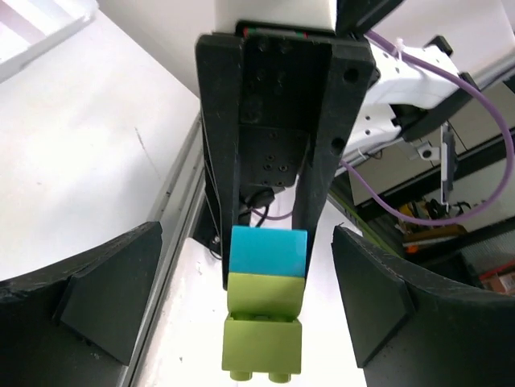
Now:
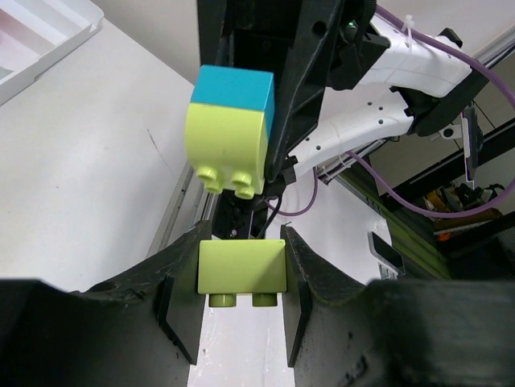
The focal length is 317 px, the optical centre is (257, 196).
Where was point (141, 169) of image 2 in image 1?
[126, 169]
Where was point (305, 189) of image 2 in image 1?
[287, 198]
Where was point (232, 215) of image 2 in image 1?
[216, 221]
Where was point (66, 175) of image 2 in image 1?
[49, 171]
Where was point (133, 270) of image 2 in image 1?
on the gripper
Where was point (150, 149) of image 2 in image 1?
[136, 149]
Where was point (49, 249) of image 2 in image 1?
[27, 248]
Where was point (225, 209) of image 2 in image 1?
[210, 214]
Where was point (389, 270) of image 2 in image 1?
hidden
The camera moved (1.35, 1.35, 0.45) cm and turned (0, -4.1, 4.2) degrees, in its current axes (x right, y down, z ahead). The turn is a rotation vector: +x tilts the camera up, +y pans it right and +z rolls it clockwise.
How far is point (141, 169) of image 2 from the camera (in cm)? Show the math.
Match in image 1: (126, 169)
Lens distortion: small
Corrected for the turn = (126, 169) rotated by (0, 4.1, -4.2) degrees = (150, 178)
Shift in x = 150 - 141 = 9 px, too small to triangulate
Estimated depth ≈ 49.0 cm
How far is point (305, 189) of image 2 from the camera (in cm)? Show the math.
Match in image 1: (287, 198)
Lens distortion: small
Corrected for the turn = (287, 198) rotated by (0, 4.1, -4.2) degrees = (310, 195)
Shift in y = 195 - 189 = 6 px, too small to triangulate
Estimated depth ≈ 78.7 cm
